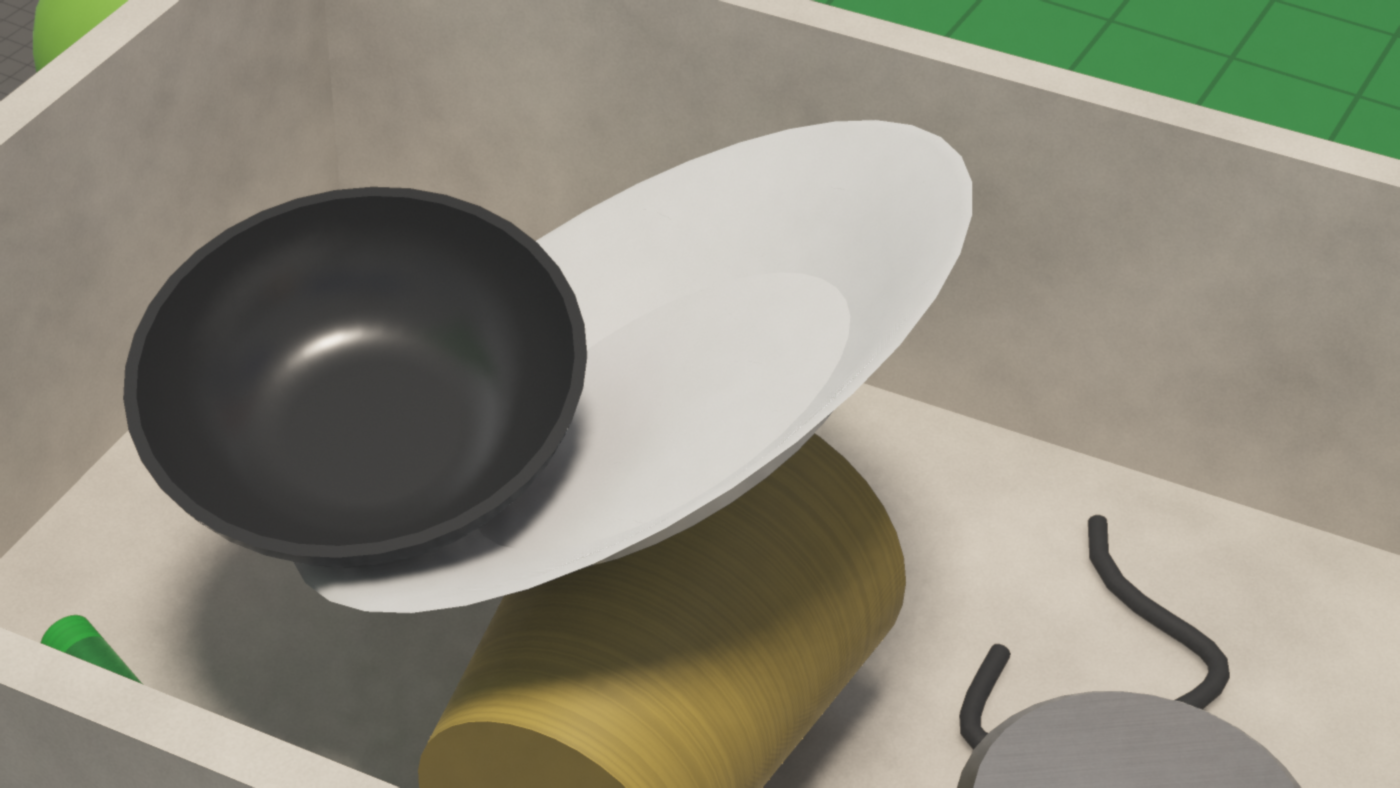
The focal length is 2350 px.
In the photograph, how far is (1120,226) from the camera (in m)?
0.628

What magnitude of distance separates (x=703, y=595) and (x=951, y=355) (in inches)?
7.22

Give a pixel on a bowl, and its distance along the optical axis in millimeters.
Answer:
(356,375), 571 millimeters

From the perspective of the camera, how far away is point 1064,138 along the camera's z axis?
61.9 cm

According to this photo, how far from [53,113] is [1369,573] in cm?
37.2

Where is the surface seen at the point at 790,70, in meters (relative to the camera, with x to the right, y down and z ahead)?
(0.025, -0.089, 0.645)

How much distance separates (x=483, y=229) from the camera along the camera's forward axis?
0.565 m

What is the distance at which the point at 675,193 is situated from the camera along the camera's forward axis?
61.3 cm

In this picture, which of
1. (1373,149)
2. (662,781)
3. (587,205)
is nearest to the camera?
(662,781)

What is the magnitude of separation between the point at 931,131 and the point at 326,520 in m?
0.201

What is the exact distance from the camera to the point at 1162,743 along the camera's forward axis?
0.553 m

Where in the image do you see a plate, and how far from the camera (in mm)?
[707, 345], 564 mm

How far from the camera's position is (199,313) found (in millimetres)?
561

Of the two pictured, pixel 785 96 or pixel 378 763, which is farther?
pixel 785 96

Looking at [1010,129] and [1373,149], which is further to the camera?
[1373,149]

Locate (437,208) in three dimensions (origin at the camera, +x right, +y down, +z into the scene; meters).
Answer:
(-0.064, -0.045, 0.568)

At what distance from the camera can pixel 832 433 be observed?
2.245 ft

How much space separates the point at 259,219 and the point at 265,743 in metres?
0.169

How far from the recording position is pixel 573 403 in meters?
0.531
